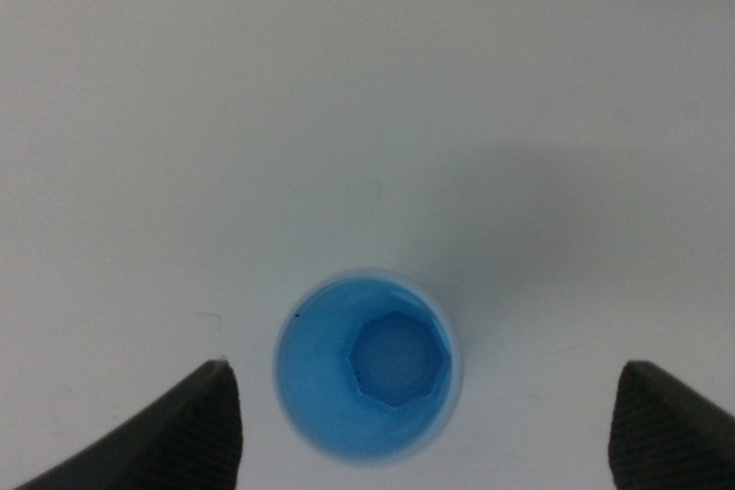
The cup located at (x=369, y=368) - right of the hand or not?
no
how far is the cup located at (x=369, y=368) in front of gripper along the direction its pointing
163 millimetres from the fingertips.
